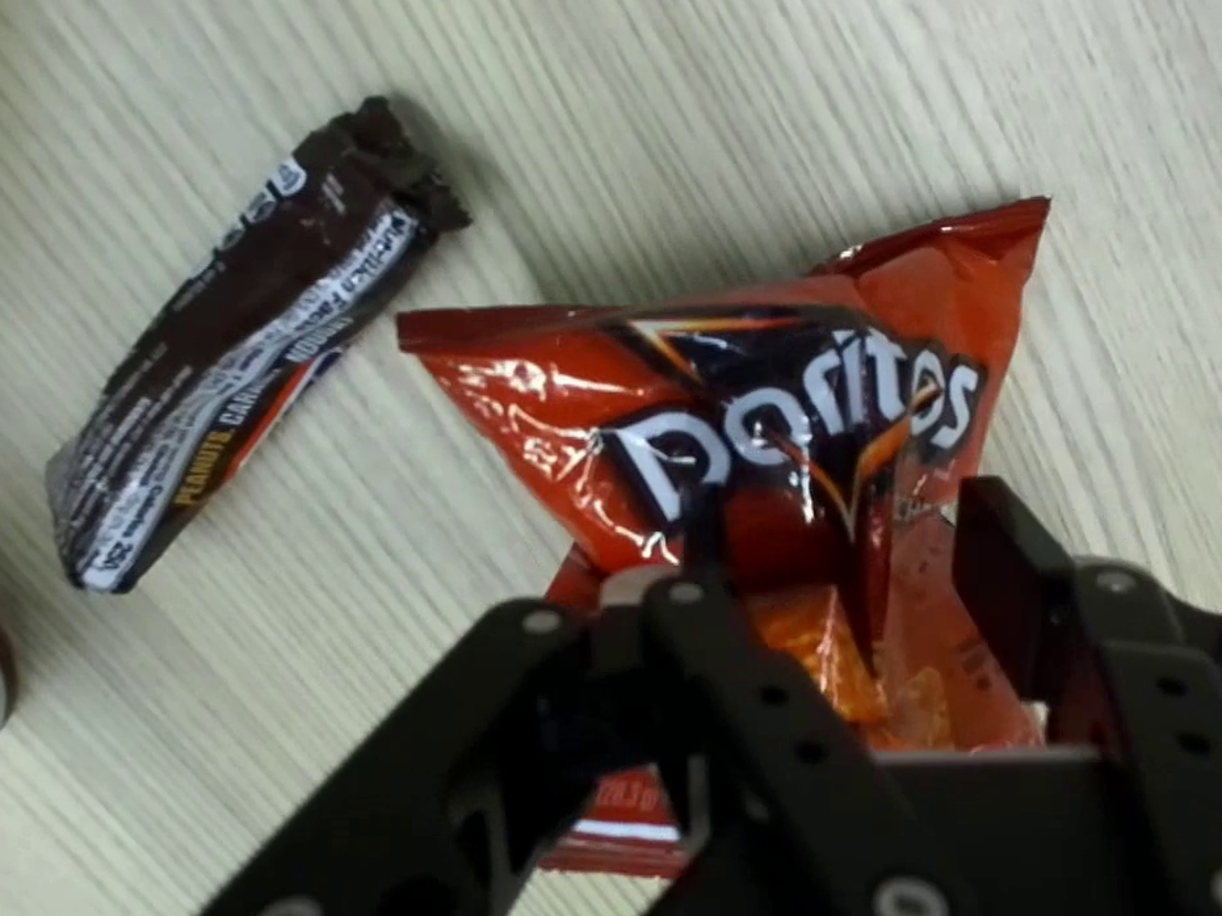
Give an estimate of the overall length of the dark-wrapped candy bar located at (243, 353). approximately 11.6 centimetres
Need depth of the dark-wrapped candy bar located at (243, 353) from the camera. approximately 19.7 centimetres
